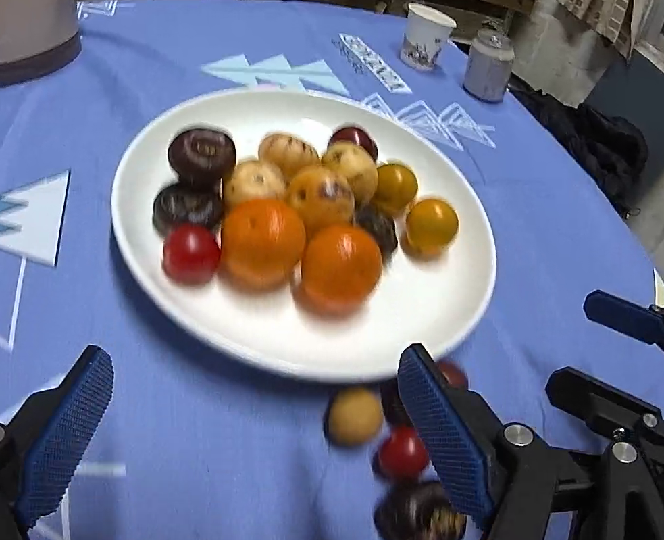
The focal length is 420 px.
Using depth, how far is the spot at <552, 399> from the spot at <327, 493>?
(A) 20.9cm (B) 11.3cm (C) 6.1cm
(B) 11.3cm
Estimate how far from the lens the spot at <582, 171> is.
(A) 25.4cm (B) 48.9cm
(B) 48.9cm
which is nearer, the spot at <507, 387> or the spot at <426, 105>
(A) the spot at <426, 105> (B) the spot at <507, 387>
(B) the spot at <507, 387>
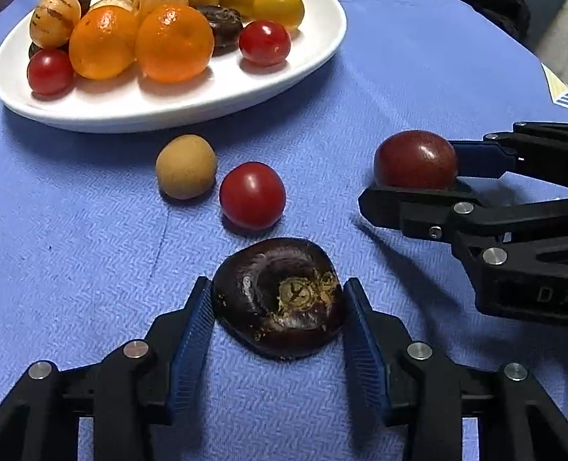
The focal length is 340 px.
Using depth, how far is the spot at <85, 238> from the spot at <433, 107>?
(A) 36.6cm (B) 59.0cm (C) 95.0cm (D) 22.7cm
(D) 22.7cm
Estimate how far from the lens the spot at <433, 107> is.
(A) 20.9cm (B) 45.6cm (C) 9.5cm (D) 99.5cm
(A) 20.9cm
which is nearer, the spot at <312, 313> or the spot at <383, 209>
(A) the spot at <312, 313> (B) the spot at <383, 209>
(A) the spot at <312, 313>
